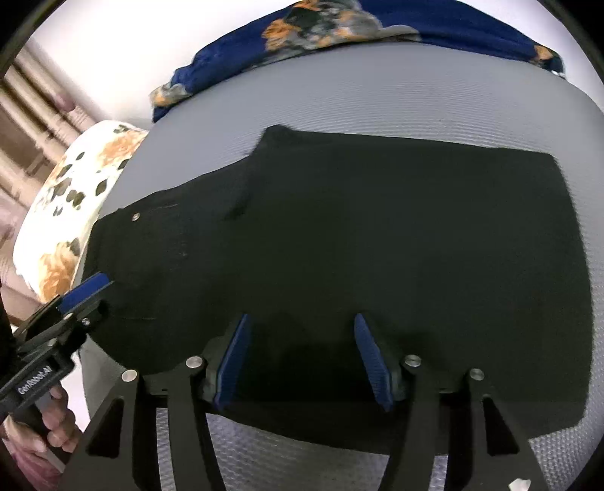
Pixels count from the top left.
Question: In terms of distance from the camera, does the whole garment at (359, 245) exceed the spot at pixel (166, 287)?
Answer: No.

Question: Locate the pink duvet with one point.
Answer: No pink duvet in this image.

